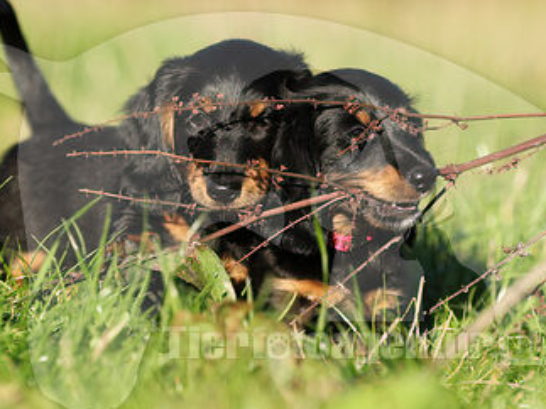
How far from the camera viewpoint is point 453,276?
2686 millimetres

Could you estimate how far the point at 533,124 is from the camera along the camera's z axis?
2185mm

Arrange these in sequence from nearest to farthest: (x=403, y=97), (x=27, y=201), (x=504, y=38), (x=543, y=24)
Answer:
(x=403, y=97), (x=27, y=201), (x=504, y=38), (x=543, y=24)

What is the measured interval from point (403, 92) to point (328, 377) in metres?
0.73

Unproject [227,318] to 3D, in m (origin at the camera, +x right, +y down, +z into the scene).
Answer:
(-0.10, 0.25, 1.95)

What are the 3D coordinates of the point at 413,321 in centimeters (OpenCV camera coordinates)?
(35, 29, 223)

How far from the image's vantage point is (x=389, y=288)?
2373 millimetres

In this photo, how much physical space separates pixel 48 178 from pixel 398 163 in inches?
43.6

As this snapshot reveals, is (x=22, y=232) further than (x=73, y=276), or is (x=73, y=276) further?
(x=22, y=232)

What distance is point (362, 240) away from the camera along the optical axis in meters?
2.22

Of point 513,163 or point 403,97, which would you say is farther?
point 403,97

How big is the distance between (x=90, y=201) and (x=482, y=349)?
3.47 ft

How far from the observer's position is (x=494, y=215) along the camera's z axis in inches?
115

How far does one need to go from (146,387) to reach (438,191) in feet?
2.68

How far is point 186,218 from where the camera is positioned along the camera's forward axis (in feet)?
7.29

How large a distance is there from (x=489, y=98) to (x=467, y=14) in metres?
3.84

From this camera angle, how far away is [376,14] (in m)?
5.67

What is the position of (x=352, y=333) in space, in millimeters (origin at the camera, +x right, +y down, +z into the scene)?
(193, 314, 2179)

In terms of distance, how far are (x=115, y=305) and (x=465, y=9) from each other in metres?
4.34

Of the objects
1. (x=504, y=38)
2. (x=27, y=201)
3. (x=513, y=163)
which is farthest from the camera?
(x=504, y=38)

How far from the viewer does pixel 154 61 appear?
262 cm

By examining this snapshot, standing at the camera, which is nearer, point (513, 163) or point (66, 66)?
point (513, 163)

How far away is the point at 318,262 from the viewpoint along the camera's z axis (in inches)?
90.7
